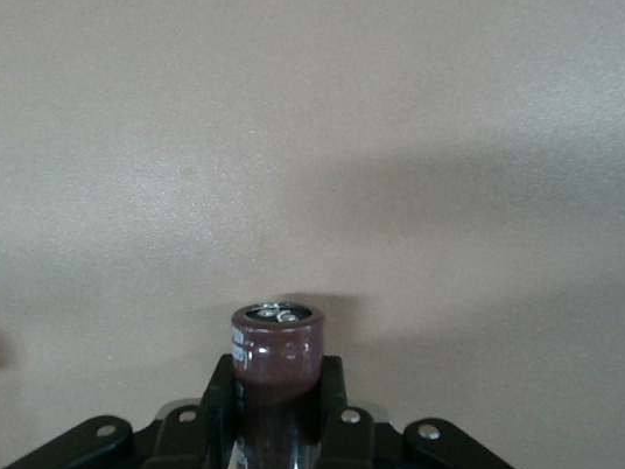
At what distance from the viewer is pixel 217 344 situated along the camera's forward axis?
0.179 metres

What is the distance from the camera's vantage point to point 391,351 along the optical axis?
17.2 cm

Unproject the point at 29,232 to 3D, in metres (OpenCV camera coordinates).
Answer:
(-0.116, -0.001, 0.182)

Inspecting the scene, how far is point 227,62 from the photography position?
168mm

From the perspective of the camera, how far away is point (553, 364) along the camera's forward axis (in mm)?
167

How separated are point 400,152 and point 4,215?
16.1 cm

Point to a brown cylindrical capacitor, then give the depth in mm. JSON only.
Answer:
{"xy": [279, 344], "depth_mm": 134}

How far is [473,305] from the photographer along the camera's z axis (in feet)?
0.550

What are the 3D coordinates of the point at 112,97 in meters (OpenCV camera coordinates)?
(-0.078, -0.053, 0.173)

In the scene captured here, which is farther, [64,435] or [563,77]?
[563,77]

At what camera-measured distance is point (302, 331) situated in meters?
0.136

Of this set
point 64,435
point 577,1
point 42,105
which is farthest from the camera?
point 42,105

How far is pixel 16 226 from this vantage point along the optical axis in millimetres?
182

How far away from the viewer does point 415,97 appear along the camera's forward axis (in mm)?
162

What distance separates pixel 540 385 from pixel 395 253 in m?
0.073

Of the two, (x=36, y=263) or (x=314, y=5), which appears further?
(x=36, y=263)

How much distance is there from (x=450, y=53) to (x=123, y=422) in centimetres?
15.6

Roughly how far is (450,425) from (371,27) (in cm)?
13.2
